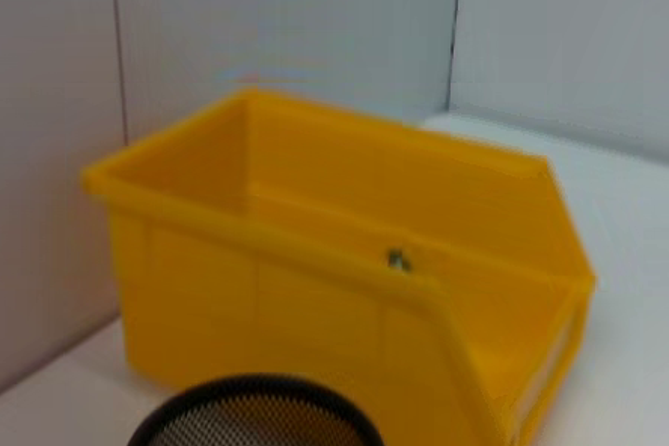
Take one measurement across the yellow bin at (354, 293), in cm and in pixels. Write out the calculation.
Actual span ≈ 23.6 cm
Edges: (111, 234), (579, 349)
Apparent span = √((579 − 111)² + (349 − 234)²) = 482 px
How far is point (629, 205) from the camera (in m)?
0.673
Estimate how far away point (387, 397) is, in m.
0.394
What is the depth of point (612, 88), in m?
0.782
